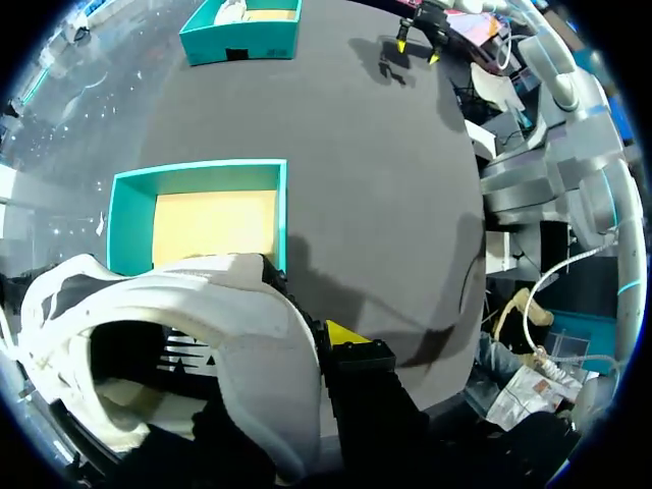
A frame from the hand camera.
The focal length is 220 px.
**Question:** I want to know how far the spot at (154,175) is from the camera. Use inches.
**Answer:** It's about 10.0 inches away.

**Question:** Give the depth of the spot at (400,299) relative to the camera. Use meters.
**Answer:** 0.463 meters, roughly.

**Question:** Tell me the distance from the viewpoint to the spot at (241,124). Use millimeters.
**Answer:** The depth is 404 millimeters.

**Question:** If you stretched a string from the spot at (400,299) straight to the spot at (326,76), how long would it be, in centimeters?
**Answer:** Around 59.7 centimeters, point to point.

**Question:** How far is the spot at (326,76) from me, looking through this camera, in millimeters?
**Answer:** Maybe 450 millimeters.

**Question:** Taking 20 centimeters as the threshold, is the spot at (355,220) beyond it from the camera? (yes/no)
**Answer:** yes

